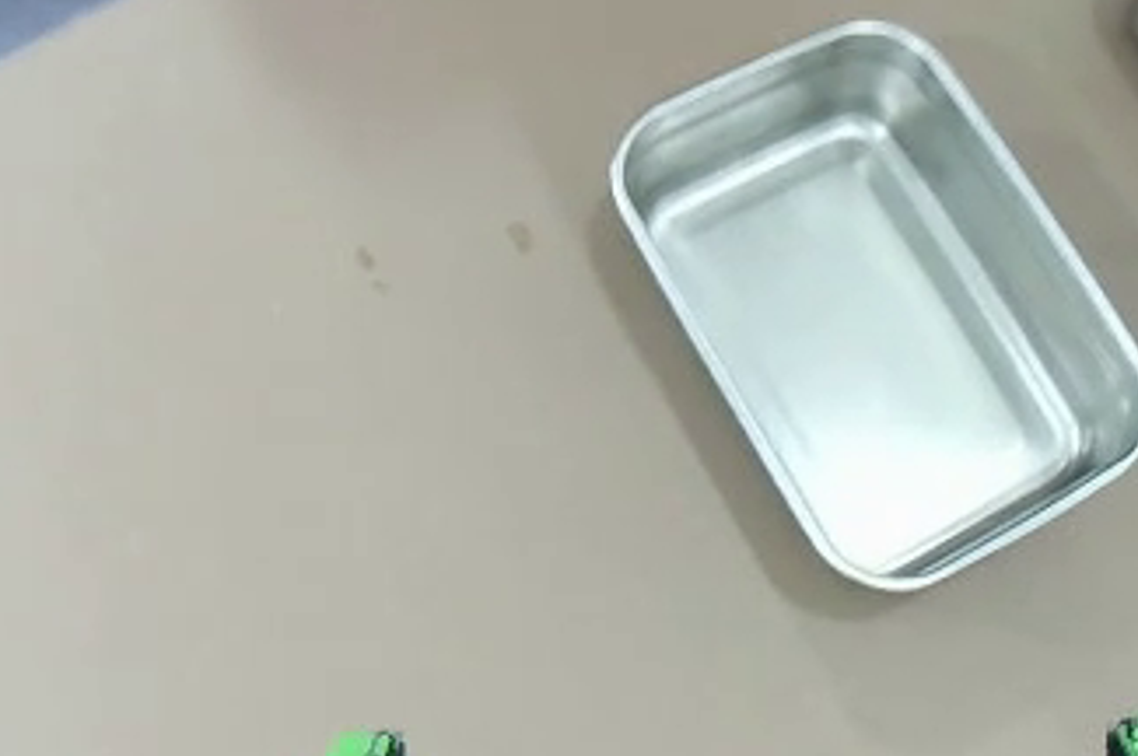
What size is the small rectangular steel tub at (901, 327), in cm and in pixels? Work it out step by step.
Real span ~ 19.0 cm
Edge pixels: (745, 68), (1026, 529)
Span in the image = sqrt((1026 - 745)**2 + (529 - 68)**2) = 540 px
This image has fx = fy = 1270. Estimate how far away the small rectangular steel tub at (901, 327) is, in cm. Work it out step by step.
Distance from the camera = focal length * real span / span in the image = 1270 * 19.0 / 540 = 44.7 cm
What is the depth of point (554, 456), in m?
0.441
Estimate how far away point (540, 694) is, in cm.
41.9
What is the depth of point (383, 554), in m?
0.429
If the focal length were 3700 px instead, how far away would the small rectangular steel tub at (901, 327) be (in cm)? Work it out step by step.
Distance from the camera = focal length * real span / span in the image = 3700 * 19.0 / 540 = 130.2 cm
